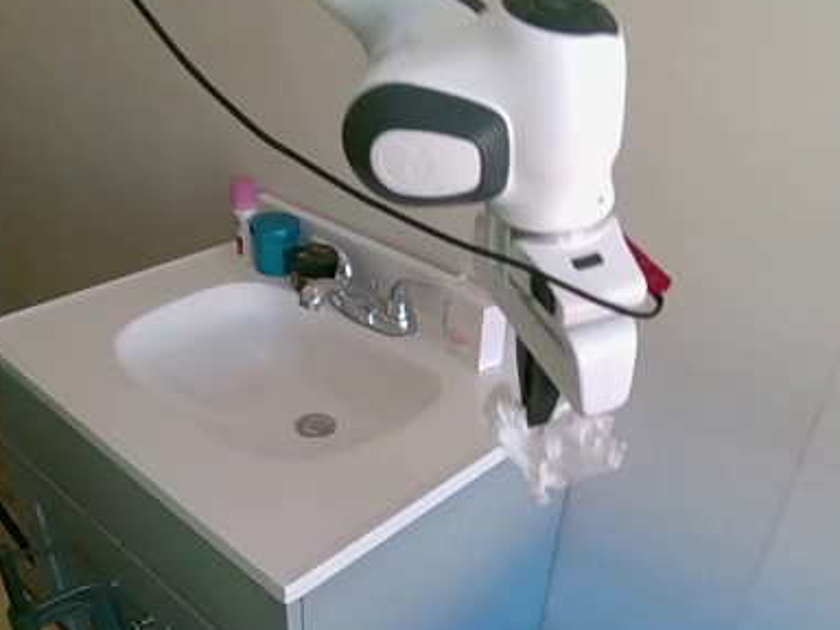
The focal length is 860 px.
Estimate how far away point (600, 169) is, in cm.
55.3
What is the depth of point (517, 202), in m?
0.574
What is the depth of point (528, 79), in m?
0.515
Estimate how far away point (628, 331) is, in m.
0.590
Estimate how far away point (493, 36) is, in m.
0.520
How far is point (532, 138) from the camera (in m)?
0.536
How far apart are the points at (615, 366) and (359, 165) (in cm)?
22.2
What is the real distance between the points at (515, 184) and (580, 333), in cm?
10.8
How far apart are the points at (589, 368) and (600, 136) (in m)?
0.151
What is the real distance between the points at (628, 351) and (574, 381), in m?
0.044
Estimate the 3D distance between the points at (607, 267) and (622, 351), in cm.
5.8
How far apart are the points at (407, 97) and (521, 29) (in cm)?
7.8
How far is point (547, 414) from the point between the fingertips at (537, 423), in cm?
2.1
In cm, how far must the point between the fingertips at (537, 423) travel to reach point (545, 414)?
2.1
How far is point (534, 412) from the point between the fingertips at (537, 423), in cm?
3.1
